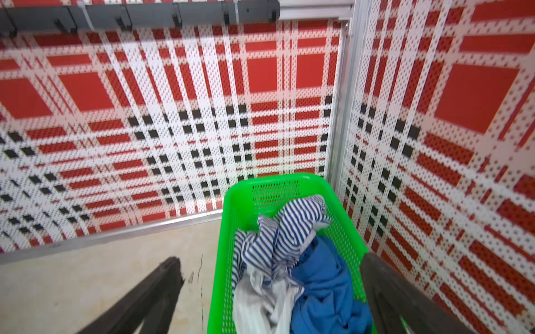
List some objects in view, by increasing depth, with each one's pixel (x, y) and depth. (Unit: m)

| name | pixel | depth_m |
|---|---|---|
| blue cloth | [327, 304] | 0.279 |
| white cloth | [270, 312] | 0.284 |
| striped cloth | [274, 250] | 0.354 |
| green plastic basket | [243, 202] | 0.501 |

